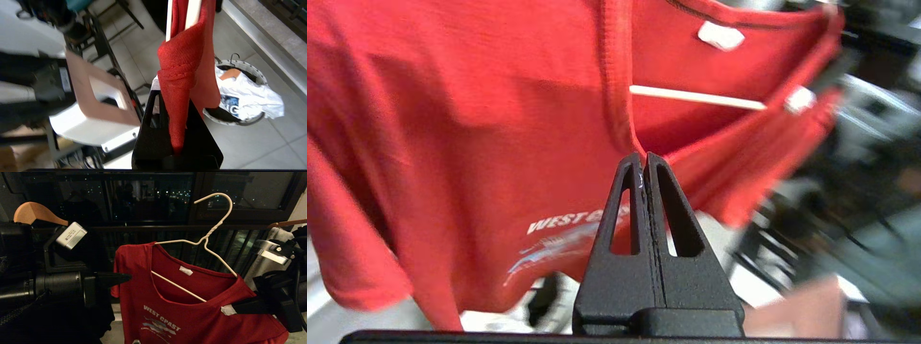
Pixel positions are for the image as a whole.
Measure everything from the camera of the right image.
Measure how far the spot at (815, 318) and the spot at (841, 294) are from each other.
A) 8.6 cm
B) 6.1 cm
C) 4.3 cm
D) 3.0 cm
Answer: D) 3.0 cm
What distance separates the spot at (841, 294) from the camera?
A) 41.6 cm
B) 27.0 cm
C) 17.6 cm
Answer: B) 27.0 cm
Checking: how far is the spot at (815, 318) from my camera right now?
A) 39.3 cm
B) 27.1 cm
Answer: B) 27.1 cm
